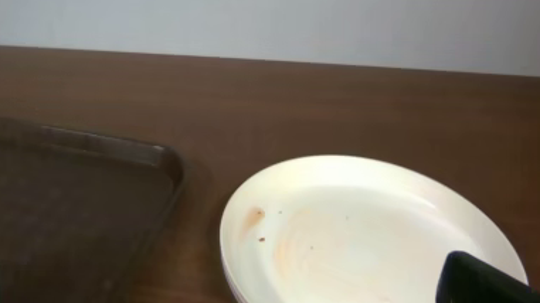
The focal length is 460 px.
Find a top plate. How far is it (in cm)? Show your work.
Location: (369, 256)
Edges: (221, 258), (519, 258)
Apparent size = 519 − 221 = 298 px
Real size ≈ 18.4 cm
Depth = focal length × real size / apparent size = 460 × 18.4 / 298 = 28.4 cm
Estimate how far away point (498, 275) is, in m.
0.079
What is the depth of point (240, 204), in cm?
33.6
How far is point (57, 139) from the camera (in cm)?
44.4
